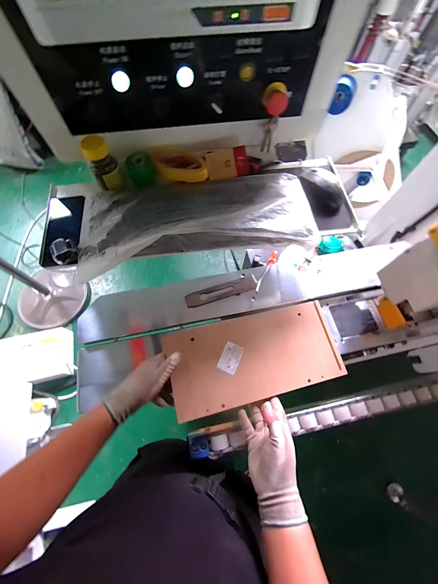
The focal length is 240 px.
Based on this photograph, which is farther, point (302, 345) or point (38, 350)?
point (38, 350)

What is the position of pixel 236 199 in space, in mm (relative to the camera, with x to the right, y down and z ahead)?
(36, -188, 480)

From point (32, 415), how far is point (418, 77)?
10.197ft

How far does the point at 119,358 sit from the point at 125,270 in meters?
1.12

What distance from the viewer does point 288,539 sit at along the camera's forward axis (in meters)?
0.31

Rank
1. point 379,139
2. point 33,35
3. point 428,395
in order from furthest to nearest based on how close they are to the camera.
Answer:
point 379,139
point 428,395
point 33,35

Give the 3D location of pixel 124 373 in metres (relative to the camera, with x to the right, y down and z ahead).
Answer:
(-0.225, 0.195, 0.563)

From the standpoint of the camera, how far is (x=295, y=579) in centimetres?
28.9

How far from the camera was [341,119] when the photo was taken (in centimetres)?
119.1

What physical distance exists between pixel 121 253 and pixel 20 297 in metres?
1.38

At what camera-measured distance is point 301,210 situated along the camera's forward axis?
460 mm

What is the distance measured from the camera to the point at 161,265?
5.341ft

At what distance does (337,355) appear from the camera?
525 millimetres

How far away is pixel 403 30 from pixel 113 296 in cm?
218.8

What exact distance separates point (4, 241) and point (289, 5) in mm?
1778

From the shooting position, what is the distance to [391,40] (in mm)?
1425

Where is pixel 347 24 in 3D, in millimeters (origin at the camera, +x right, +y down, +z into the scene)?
(213, -442, 390)

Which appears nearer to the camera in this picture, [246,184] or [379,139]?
[246,184]

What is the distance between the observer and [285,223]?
0.43 m

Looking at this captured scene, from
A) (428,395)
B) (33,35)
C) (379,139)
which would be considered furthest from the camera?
(379,139)

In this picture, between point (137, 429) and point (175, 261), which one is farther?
point (175, 261)

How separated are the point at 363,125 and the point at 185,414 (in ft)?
4.89

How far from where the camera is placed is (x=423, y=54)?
1.55 meters
